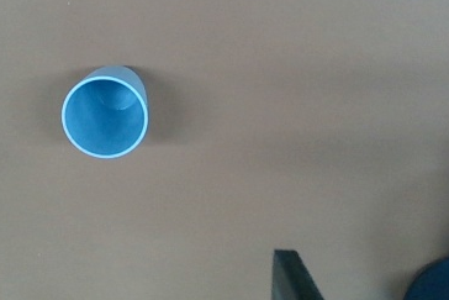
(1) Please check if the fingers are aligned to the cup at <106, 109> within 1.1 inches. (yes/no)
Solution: No.
